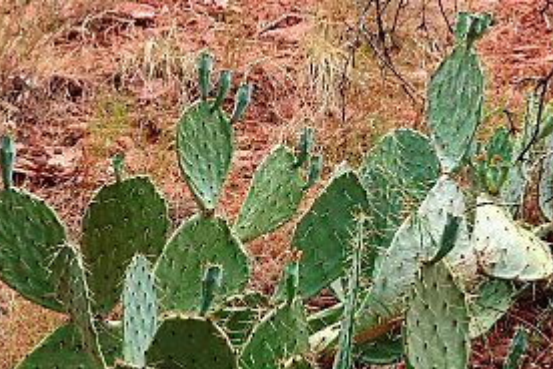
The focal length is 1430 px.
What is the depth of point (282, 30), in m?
5.244
